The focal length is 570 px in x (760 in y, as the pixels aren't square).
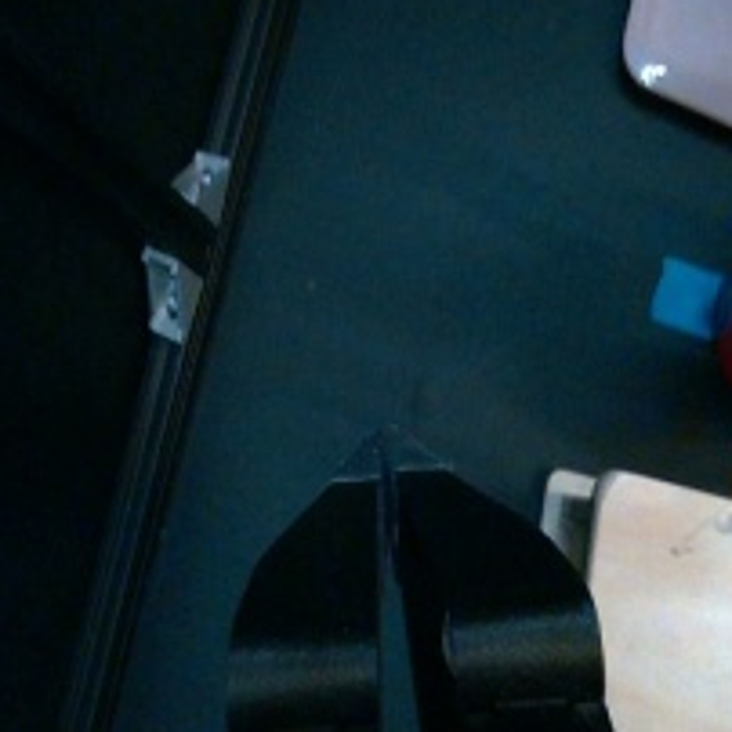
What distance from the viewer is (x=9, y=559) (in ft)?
0.927

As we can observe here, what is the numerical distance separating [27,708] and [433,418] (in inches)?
10.23

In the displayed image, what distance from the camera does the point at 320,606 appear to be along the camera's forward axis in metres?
0.076

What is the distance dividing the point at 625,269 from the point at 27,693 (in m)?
0.380

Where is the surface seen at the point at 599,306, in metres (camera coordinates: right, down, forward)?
(0.133, -0.025, 0.320)

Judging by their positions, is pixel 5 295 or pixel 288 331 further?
pixel 288 331

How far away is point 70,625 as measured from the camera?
0.332m

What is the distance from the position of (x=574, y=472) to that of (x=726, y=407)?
86mm

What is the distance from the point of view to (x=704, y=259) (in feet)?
1.024

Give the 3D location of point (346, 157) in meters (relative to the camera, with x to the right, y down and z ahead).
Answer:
(-0.012, -0.096, 0.350)

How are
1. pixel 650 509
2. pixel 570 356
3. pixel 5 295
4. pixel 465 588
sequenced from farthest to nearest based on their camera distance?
pixel 570 356, pixel 5 295, pixel 650 509, pixel 465 588

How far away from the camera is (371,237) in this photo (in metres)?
0.343

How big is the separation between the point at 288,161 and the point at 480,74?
0.407 ft

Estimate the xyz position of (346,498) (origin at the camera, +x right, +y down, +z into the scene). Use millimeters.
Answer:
(-4, 19, 107)

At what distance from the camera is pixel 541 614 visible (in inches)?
2.86

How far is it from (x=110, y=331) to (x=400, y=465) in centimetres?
24.5

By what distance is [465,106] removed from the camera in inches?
13.36

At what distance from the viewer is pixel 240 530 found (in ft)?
1.124

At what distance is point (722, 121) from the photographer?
30.8cm

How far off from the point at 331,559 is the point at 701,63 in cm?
33.0

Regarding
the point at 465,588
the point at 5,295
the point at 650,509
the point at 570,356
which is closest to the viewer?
the point at 465,588

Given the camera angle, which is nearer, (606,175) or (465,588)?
(465,588)

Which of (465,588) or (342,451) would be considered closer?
(465,588)
